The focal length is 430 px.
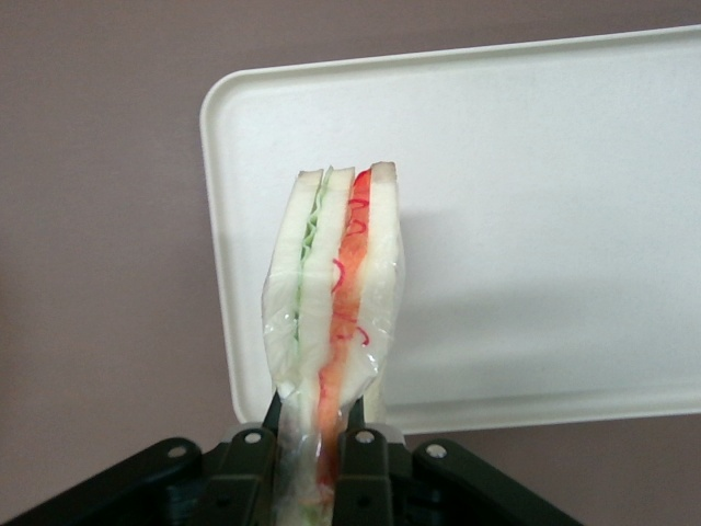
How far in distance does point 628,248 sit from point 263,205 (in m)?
0.262

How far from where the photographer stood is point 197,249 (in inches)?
12.23

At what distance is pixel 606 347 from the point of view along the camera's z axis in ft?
1.010

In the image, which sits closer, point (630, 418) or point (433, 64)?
point (433, 64)

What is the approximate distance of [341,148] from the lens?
29.9 cm

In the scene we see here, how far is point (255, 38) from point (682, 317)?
363 millimetres

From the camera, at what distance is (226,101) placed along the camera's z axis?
297 mm

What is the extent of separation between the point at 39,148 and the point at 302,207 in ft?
0.870

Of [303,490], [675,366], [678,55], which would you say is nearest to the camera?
[303,490]

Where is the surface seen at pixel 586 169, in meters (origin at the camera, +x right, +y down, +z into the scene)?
(0.163, -0.070, 0.296)

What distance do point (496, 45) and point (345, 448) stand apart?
11.30 inches

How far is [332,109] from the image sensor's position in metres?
0.296

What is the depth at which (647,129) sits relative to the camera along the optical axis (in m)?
0.292

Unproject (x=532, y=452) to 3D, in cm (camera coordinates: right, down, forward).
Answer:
(13.5, 13.8, 31.7)

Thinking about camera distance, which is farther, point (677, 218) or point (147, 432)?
point (147, 432)

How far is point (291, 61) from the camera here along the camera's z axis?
0.296 m

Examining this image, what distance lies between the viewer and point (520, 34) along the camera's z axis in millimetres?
289

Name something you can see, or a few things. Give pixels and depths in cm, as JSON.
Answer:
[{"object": "tray", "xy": [525, 163], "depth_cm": 29.7}, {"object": "sandwich", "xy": [334, 285], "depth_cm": 13.4}]
